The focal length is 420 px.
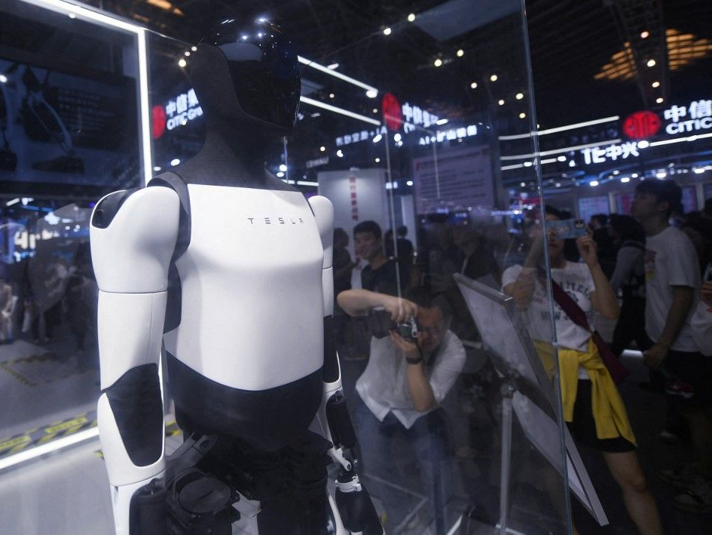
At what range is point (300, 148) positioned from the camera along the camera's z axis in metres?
2.14

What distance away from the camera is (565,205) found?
4.60 metres

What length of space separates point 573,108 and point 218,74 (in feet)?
13.2

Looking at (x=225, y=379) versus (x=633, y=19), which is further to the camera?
(x=633, y=19)

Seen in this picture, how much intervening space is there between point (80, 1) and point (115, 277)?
4.37 feet

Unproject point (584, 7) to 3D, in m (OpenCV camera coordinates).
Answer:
(1.65, -1.88, 3.04)

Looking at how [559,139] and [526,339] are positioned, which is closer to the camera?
[526,339]

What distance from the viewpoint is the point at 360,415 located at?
1.91 m

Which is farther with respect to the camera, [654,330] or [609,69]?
[609,69]

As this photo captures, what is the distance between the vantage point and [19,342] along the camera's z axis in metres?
1.70

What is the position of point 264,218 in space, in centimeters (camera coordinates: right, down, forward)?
(-18, -10, 81)

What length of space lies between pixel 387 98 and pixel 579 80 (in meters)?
2.58

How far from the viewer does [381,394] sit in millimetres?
1731

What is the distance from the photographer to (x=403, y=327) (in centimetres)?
151

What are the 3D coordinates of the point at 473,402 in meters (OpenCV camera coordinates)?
(0.53, 0.61, 1.90)

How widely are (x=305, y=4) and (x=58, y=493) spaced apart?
231cm

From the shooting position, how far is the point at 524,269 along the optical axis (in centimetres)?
162

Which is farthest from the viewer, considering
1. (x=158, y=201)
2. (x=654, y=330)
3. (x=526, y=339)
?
(x=654, y=330)

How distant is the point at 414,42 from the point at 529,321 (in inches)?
56.2

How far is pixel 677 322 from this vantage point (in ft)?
5.99

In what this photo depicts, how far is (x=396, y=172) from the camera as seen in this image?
2167mm

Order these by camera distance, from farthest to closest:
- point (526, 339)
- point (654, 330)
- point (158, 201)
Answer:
point (654, 330) > point (526, 339) > point (158, 201)

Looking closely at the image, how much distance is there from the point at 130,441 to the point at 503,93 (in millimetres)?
1689
